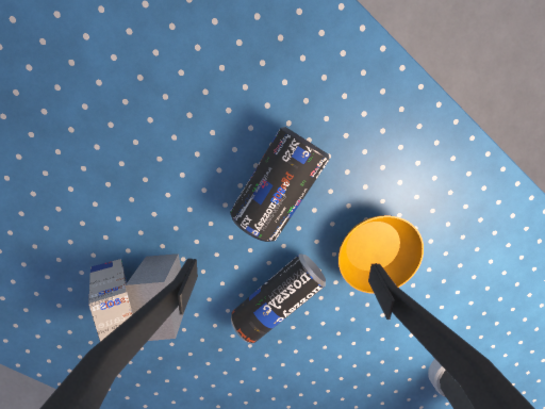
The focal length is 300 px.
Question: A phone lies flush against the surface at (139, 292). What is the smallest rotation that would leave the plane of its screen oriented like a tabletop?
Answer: Roughly 0 deg.

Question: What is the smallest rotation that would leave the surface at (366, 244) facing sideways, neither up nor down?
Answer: Roughly 90 deg.

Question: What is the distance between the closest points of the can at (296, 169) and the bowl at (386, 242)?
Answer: Roughly 7.6 cm.

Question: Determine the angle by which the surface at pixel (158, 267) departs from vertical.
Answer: Roughly 0 deg.

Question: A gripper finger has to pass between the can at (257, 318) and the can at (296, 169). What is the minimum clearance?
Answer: Roughly 4.5 cm.

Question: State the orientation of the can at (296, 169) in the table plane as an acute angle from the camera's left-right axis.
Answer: Roughly 58 deg.

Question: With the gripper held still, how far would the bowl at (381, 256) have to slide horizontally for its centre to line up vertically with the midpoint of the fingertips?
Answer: Roughly 17.1 cm.

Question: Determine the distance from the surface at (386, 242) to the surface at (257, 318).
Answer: Roughly 20.4 cm.

